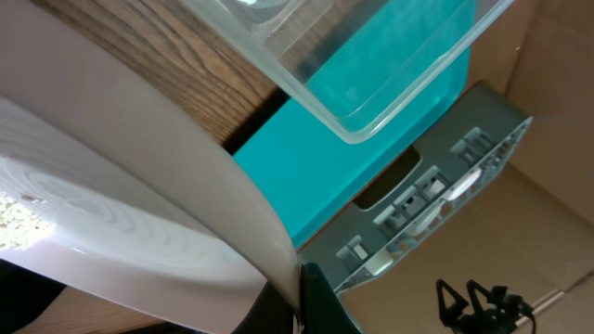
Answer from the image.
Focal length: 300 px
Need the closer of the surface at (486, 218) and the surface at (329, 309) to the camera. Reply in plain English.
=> Going with the surface at (329, 309).
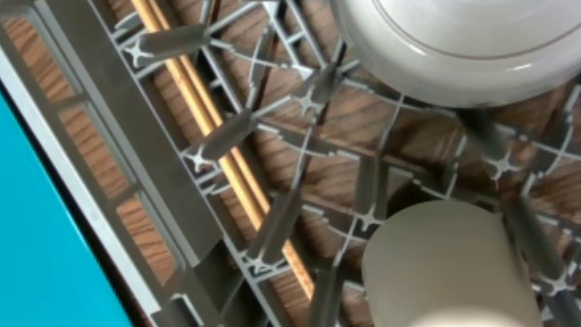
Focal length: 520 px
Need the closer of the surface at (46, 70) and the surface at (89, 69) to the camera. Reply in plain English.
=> Going with the surface at (89, 69).
